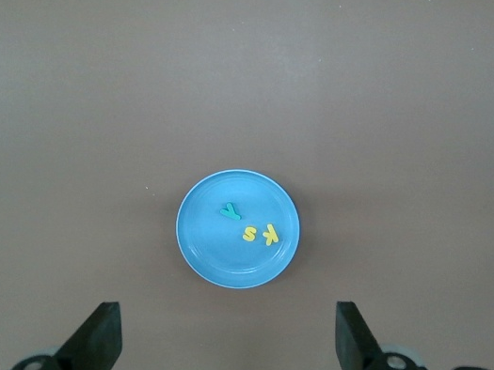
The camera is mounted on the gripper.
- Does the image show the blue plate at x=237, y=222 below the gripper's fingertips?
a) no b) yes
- a) no
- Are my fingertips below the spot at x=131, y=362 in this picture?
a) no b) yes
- a) no
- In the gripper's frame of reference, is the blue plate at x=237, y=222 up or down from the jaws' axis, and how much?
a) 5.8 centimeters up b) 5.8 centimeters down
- b) 5.8 centimeters down
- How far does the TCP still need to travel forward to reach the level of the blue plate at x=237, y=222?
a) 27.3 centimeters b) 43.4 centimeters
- b) 43.4 centimeters
